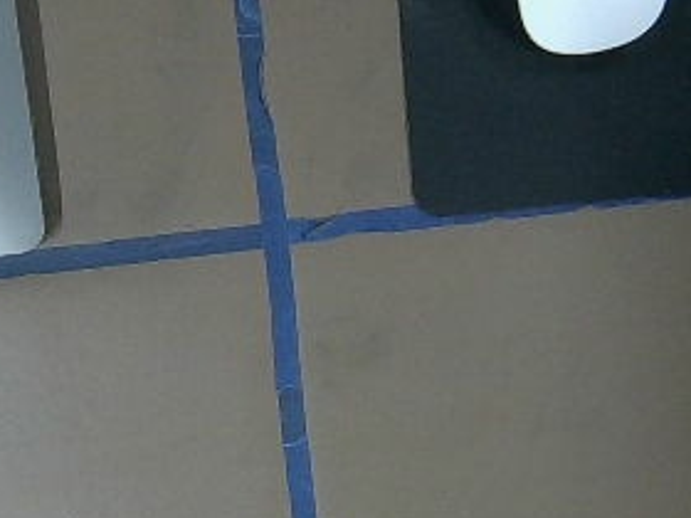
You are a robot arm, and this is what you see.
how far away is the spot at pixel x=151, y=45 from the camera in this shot ~438 millimetres.
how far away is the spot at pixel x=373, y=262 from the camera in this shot ~455 millimetres.
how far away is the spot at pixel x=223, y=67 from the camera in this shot ~442 millimetres.
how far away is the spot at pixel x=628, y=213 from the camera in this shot ~464 millimetres.
